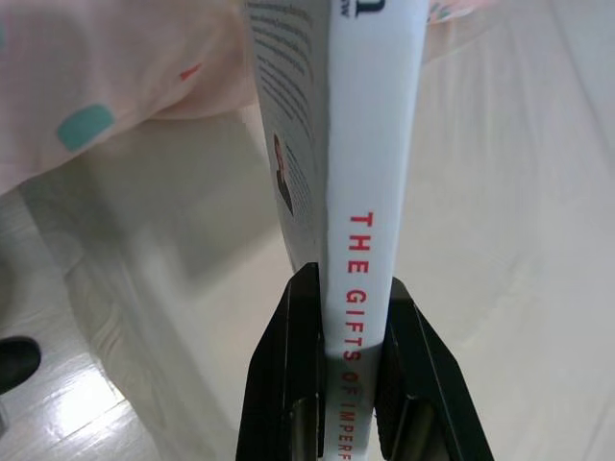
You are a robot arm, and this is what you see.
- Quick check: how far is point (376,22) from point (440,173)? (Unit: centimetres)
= 43.0
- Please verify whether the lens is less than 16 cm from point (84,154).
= no
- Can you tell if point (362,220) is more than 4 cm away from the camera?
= yes
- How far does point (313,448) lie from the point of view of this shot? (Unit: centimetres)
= 6.8
